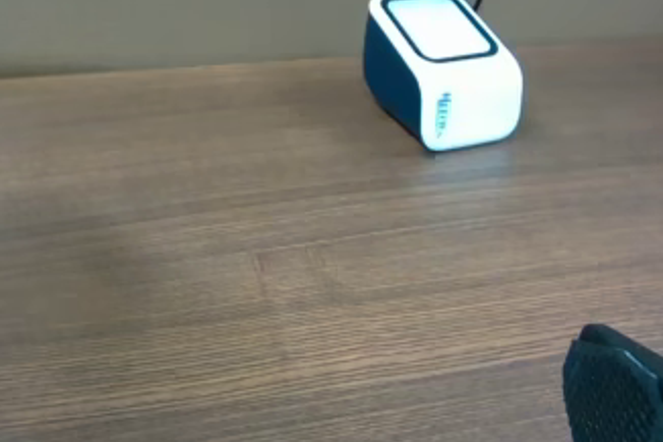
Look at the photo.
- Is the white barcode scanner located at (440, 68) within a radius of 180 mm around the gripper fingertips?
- no
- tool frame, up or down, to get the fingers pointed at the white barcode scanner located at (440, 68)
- down
